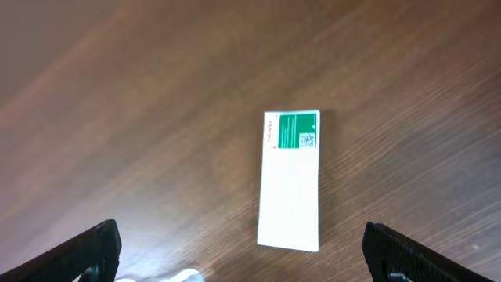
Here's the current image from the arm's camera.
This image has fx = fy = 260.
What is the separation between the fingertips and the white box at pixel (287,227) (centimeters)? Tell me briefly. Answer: About 13.0 centimetres.
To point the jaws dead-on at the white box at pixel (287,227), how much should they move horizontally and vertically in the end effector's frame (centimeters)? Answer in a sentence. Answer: Move the gripper 3.3 centimetres right and 8.5 centimetres down.
